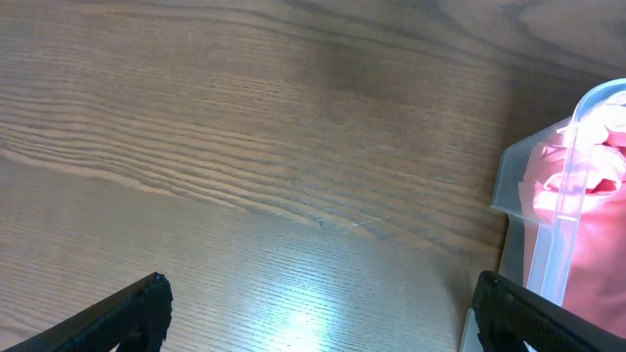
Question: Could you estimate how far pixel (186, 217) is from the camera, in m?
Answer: 0.349

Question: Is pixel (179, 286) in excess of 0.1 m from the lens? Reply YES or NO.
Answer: YES

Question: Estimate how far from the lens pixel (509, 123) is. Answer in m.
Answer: 0.319

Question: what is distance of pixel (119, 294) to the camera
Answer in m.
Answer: 0.078

